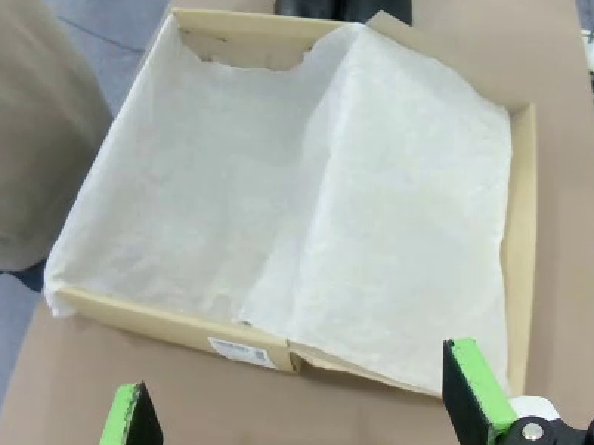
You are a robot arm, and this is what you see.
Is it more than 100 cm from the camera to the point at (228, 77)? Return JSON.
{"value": false}
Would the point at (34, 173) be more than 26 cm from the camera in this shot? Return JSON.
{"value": true}
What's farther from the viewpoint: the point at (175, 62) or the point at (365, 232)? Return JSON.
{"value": "point at (175, 62)"}
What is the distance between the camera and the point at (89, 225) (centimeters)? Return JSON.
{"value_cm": 44.7}
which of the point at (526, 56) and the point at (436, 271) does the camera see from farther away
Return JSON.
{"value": "point at (526, 56)"}
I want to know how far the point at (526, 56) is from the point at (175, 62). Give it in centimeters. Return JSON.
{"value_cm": 45.1}
